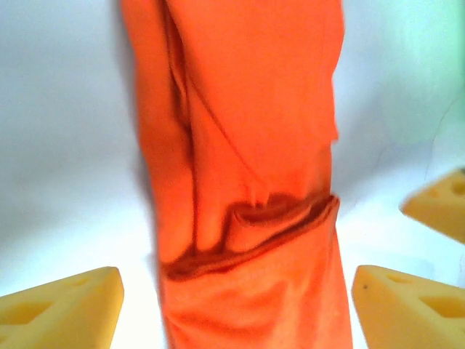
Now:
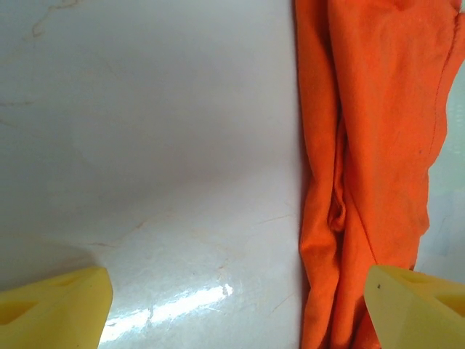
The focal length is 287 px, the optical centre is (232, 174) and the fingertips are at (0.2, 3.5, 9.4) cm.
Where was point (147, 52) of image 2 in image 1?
out of view
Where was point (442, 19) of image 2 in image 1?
out of view
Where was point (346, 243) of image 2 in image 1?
[197, 140]
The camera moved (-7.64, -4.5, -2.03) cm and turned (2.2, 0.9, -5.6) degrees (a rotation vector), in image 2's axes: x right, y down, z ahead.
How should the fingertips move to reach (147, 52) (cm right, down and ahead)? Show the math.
In image 1: out of view, so can't triangulate
Depth ≈ 9.7 cm
Right of the camera = (x − centre x) × depth / focal length = (147 − 232) × 9.7 / 287 = -2.9 cm
Down from the camera = (y − centre y) × depth / focal length = (52 − 174) × 9.7 / 287 = -4.1 cm
Offset = (right, down, depth) − fingertips = (-2.9, -4.1, 9.7) − (0.2, 3.5, 9.4) = (-3.1, -7.6, 0.3) cm
Between the fingers? no
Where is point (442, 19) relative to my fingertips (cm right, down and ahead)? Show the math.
In image 1: out of view, so can't triangulate
Depth ≈ 19.9 cm
Right of the camera ≈ 14.8 cm
Down from the camera ≈ -10.9 cm
Offset = (right, down, depth) − fingertips = (14.8, -10.9, 19.9) − (0.2, 3.5, 9.4) = (14.6, -14.4, 10.5) cm
Between the fingers? no
